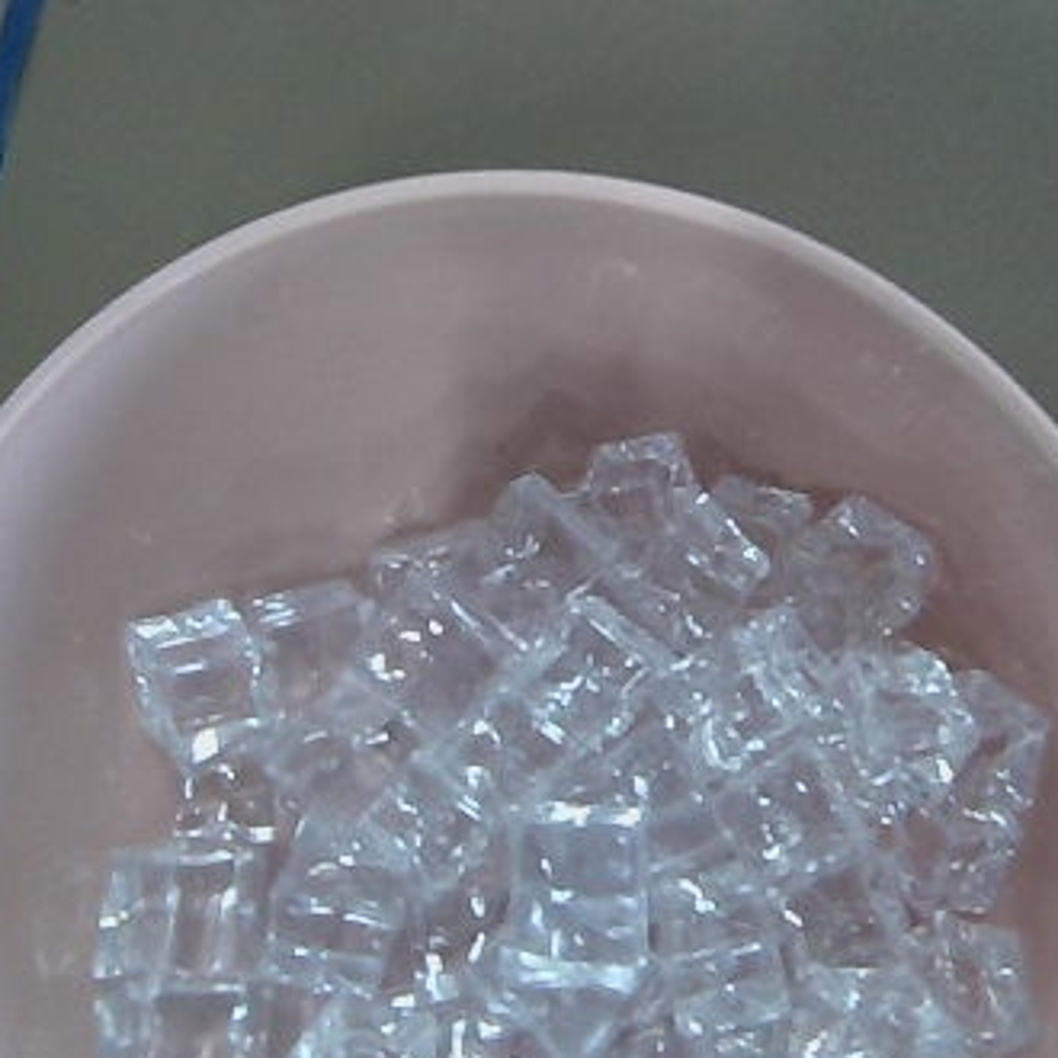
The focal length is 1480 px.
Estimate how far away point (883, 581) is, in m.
0.259
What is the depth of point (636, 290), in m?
0.234
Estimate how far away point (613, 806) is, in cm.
24.3
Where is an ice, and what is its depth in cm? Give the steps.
Pixel: (200, 681)
Opposite edges: (183, 611), (219, 757)
Span in pixels = sqrt((219 - 183)^2 + (757 - 611)^2) = 150 px
Physical span ≈ 2.8 cm
Depth = focal length * physical span / span in pixels = 1480 * 2.8 / 150 = 27.6 cm
